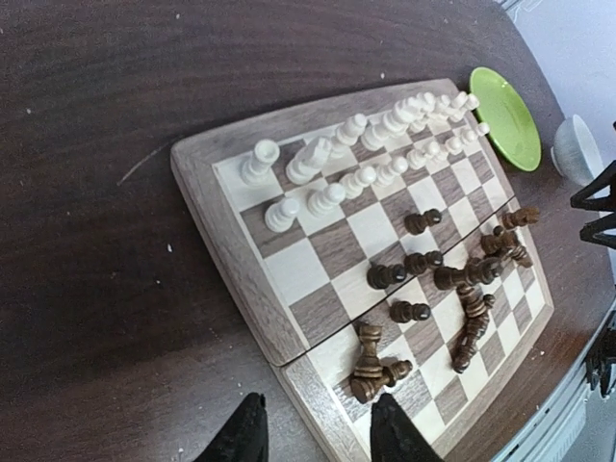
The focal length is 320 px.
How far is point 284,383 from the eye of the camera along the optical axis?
0.575ft

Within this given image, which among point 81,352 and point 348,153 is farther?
point 348,153

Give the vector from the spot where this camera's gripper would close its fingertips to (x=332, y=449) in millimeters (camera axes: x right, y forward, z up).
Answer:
(9, 79, -76)

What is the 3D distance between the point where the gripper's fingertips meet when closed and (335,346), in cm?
9.4

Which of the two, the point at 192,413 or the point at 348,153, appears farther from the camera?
the point at 348,153

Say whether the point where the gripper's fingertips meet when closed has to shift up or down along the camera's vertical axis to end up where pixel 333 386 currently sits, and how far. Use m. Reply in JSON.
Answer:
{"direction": "down", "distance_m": 0.034}

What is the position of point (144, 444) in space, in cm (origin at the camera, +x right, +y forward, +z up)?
(-10.5, 15.2, -12.4)

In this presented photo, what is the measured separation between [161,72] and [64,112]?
0.078 metres

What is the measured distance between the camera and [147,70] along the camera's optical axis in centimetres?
19.7

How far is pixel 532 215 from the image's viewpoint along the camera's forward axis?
0.250 metres

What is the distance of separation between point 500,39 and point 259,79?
0.504 m

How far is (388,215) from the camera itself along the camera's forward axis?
0.726 feet

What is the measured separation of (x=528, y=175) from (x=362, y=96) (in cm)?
28.5

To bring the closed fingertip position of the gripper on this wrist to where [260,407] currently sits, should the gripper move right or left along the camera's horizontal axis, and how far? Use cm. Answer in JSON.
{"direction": "left", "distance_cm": 1.7}

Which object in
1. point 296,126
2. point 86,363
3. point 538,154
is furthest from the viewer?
point 538,154

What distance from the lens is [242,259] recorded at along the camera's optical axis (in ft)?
0.575

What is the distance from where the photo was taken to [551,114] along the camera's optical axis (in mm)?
473

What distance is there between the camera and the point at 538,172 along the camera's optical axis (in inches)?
15.22

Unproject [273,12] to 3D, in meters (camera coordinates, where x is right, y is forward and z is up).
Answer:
(-0.041, 0.255, 0.217)

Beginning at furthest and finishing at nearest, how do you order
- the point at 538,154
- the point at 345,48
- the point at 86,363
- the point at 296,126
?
the point at 538,154 > the point at 345,48 > the point at 296,126 > the point at 86,363

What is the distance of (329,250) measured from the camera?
0.198 m

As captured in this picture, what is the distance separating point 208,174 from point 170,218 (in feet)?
0.126

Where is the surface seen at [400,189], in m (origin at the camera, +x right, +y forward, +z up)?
(0.062, 0.231, 0.038)

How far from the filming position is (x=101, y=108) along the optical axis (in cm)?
17.9

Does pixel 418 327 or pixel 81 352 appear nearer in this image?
pixel 81 352

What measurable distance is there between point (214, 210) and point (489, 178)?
0.835ft

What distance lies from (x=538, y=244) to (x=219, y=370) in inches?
15.14
